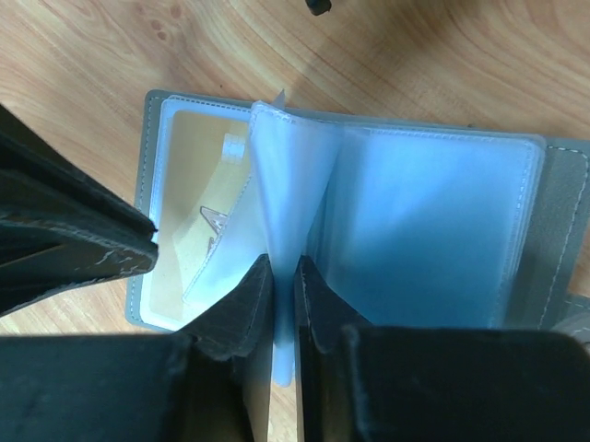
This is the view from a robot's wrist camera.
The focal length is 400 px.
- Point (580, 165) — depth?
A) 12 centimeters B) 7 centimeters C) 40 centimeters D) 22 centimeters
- A)
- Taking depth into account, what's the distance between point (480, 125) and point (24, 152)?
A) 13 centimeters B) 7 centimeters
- A)
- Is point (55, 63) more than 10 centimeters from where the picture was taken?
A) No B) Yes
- B)
